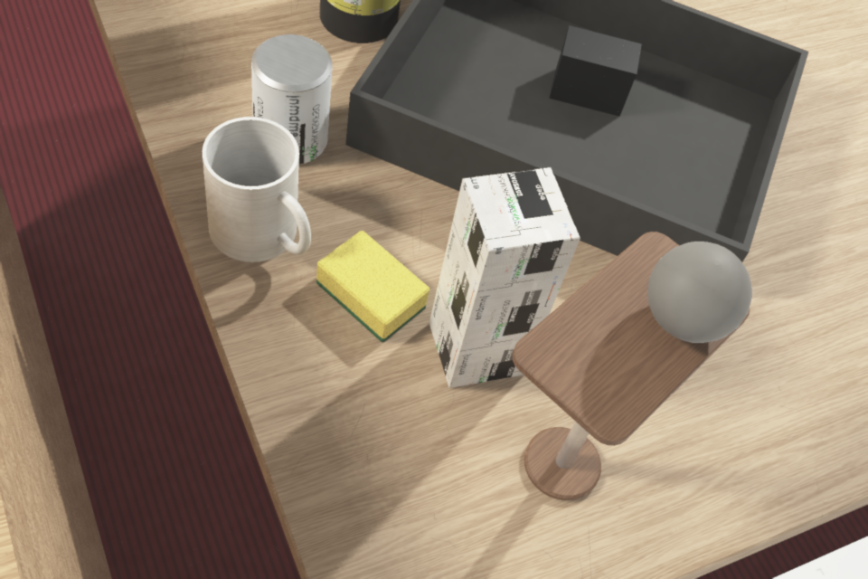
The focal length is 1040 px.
What's the distance from my viewpoint to the can at (294,90)? Use a full sentence.
Answer: Looking through the camera, the can at (294,90) is about 94.0 cm away.
What's the distance from my viewpoint to the block at (595,71)? Use a full sentence.
Answer: Looking through the camera, the block at (595,71) is about 107.9 cm away.
What's the distance from my viewpoint to the box at (499,271)? Use a full sentence.
Answer: Looking through the camera, the box at (499,271) is about 77.0 cm away.
What's the distance from my viewpoint to the sponge at (372,286)? Use a full sentence.
Answer: Looking through the camera, the sponge at (372,286) is about 92.1 cm away.
What's the distance from my viewpoint to the point at (236,178)? Use a full sentence.
Answer: Looking through the camera, the point at (236,178) is about 97.5 cm away.
What's the distance from my viewpoint to the point at (750,154)? Use a full sentence.
Answer: Looking through the camera, the point at (750,154) is about 111.5 cm away.
